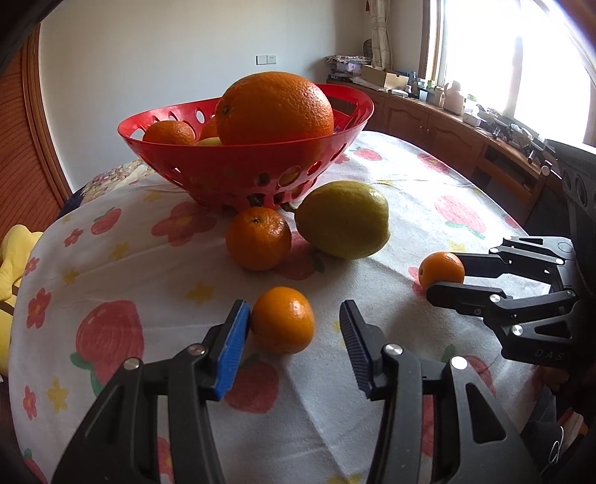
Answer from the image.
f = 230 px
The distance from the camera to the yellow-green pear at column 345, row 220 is 0.143 meters.
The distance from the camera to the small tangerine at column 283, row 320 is 0.108 meters.
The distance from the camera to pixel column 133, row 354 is 0.112 meters.
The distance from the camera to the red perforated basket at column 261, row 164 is 0.130 meters.
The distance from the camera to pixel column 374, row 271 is 0.169 meters.
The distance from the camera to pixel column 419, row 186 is 0.263 meters.
